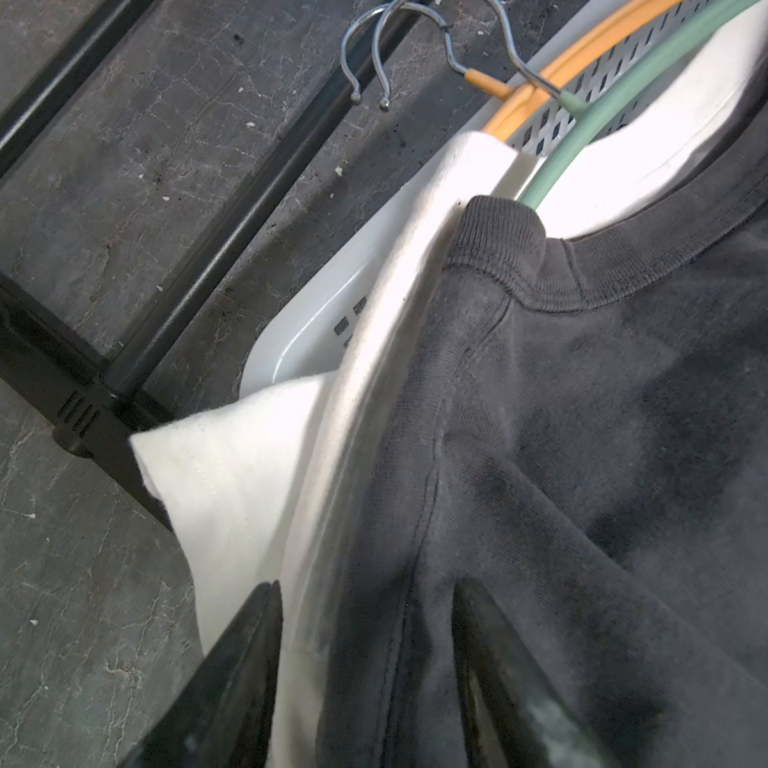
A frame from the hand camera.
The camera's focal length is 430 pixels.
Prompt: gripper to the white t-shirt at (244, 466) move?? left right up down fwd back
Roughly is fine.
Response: left: 37 millimeters, up: 5 millimeters and forward: 40 millimeters

